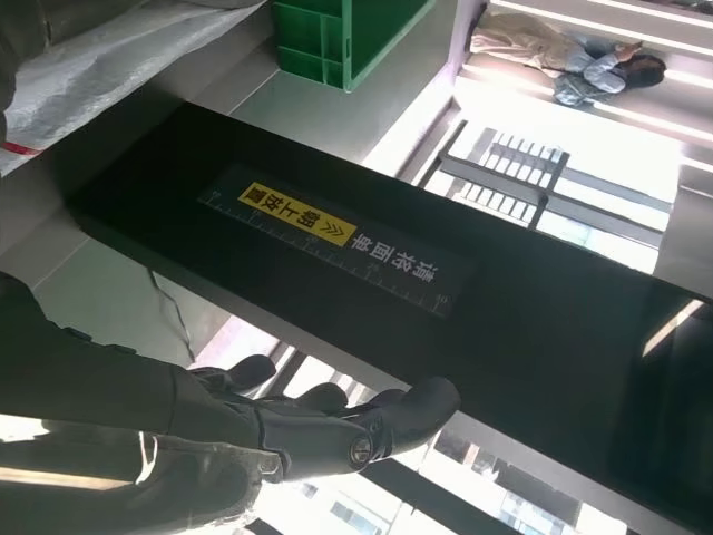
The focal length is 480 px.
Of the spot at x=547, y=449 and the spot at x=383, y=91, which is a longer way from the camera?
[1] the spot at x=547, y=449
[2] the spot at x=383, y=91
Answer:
[2]
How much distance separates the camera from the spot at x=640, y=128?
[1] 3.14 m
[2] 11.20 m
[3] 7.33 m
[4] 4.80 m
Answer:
[1]
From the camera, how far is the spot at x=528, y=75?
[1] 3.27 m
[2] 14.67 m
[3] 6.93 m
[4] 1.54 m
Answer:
[1]
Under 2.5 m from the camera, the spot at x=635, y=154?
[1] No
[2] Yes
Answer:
[1]
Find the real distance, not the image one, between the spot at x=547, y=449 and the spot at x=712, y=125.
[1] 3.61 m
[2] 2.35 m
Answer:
[1]
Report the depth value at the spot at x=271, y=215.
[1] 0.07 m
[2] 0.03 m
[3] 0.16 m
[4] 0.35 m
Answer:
[4]
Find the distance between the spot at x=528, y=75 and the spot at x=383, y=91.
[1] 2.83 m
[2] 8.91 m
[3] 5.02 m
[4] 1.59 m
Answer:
[1]
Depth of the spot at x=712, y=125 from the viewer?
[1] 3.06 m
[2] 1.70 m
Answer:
[1]
